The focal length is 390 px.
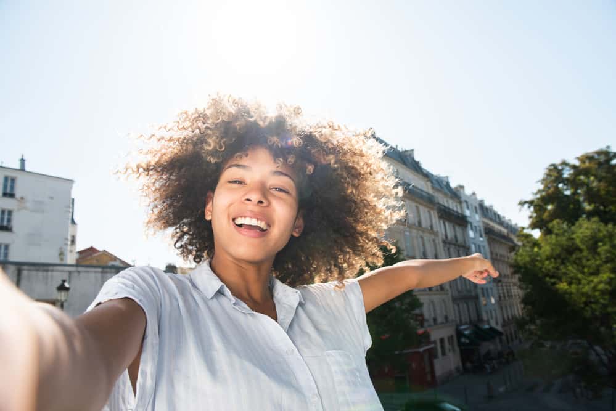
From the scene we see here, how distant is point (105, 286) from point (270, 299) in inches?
37.5

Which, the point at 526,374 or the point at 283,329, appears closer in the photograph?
the point at 283,329

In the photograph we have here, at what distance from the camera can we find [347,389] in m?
1.51

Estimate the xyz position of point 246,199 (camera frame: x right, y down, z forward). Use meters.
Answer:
(-0.29, -0.03, 1.81)

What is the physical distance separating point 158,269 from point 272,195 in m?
0.66

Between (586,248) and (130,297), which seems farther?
(586,248)

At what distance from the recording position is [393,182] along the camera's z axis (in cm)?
305

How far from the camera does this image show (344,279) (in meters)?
2.58

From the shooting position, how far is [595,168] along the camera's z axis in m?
23.6

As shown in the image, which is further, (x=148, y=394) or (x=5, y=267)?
(x=5, y=267)

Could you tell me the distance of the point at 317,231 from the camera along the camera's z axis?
2.75m

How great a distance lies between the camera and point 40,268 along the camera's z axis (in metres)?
14.7

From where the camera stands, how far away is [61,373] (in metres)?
0.57

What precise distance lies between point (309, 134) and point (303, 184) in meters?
0.36

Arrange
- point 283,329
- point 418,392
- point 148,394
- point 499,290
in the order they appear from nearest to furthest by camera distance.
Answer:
1. point 148,394
2. point 283,329
3. point 418,392
4. point 499,290

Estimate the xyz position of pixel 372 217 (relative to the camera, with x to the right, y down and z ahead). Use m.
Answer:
(0.47, 0.09, 2.87)

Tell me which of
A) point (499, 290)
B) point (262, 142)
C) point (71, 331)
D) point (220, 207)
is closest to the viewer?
point (71, 331)

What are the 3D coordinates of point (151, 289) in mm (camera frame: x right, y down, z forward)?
(-493, 266, 1233)

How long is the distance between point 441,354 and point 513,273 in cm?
1095

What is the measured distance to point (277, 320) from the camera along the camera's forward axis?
1760 mm

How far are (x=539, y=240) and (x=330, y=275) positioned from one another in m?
23.6

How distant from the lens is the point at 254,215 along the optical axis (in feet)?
5.86

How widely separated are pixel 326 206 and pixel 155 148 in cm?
118
